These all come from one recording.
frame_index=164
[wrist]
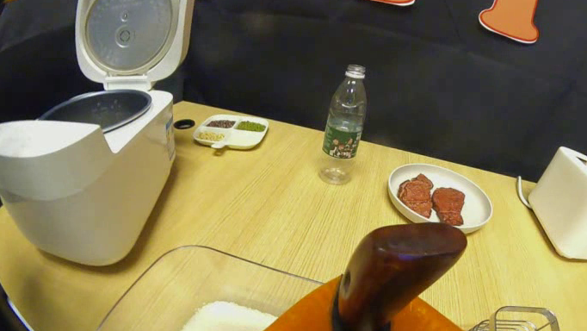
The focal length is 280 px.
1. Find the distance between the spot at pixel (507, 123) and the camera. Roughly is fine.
502 mm
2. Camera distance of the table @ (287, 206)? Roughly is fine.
414 mm
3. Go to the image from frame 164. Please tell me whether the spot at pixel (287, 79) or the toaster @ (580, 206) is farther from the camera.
the spot at pixel (287, 79)
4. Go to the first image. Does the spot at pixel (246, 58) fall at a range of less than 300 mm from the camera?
nope
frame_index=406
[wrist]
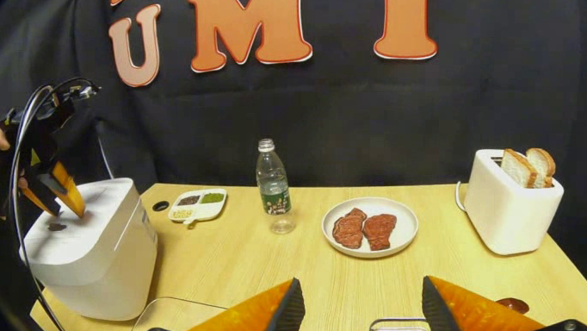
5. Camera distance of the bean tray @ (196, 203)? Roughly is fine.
739 mm
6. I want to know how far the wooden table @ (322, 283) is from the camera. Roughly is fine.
428 mm
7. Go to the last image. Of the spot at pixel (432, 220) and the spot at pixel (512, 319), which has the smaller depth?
the spot at pixel (512, 319)
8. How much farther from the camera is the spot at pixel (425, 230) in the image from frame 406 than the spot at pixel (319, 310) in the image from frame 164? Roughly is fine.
405 mm
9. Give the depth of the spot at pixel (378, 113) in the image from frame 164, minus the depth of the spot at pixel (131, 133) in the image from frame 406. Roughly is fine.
-260 mm
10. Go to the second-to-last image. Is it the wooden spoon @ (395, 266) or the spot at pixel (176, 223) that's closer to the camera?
the wooden spoon @ (395, 266)
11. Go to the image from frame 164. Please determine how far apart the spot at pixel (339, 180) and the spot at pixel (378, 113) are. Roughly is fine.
263 mm
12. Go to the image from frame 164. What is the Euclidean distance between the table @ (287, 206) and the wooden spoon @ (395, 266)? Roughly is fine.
349 mm
